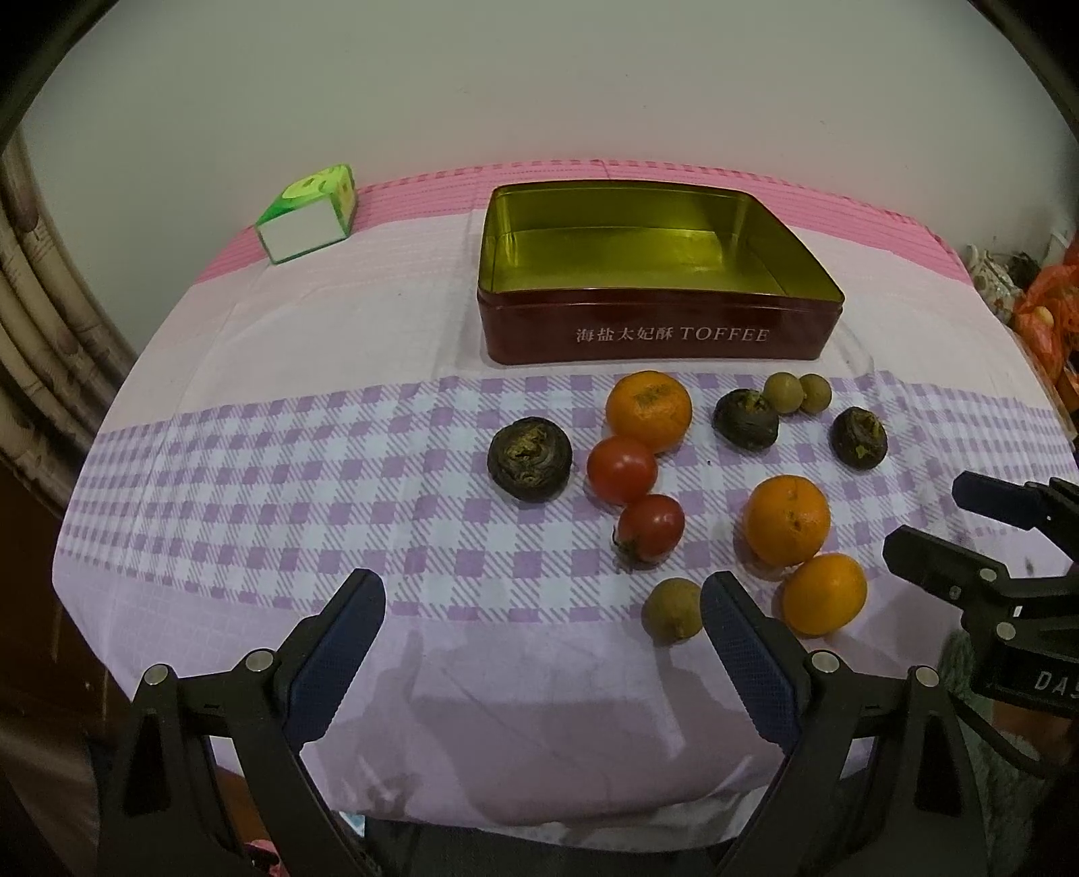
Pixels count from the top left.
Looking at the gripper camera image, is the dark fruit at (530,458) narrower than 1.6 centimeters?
no
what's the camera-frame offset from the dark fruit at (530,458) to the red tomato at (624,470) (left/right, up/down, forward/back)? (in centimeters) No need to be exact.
right by 4 centimeters / down by 1 centimeter / back by 1 centimeter
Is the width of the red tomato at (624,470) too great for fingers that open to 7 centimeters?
no
